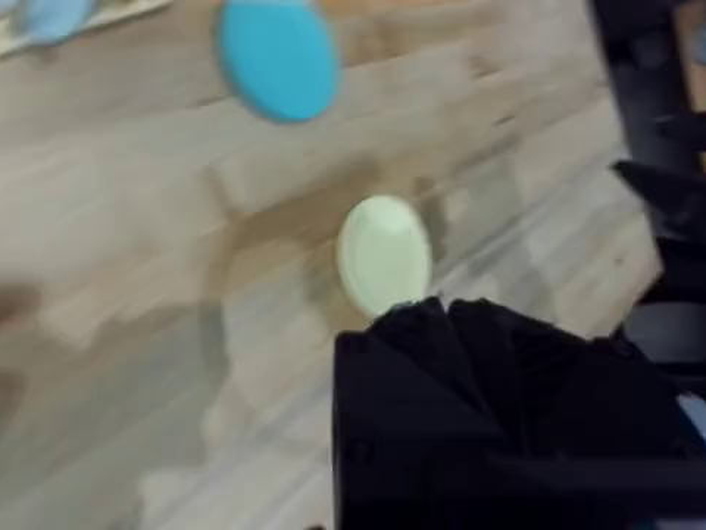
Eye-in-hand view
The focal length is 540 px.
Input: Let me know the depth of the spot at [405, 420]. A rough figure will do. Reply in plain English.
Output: The z-distance from the camera to the spot at [405, 420] is 134 millimetres.
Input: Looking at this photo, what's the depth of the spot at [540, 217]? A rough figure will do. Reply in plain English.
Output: The scene depth at the spot at [540, 217] is 705 millimetres.
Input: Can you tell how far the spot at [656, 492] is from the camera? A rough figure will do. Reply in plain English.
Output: By my estimate, the spot at [656, 492] is 105 millimetres from the camera.
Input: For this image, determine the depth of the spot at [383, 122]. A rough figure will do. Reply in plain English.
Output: The scene depth at the spot at [383, 122] is 526 millimetres.
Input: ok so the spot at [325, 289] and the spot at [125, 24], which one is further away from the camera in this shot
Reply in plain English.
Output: Looking at the spot at [325, 289] and the spot at [125, 24], the one further back is the spot at [325, 289].
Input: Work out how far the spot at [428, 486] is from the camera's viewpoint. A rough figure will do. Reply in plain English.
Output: Looking through the camera, the spot at [428, 486] is about 117 millimetres away.
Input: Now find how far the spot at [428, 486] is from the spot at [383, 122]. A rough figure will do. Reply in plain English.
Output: The segment joining the spot at [383, 122] and the spot at [428, 486] has a length of 450 millimetres.
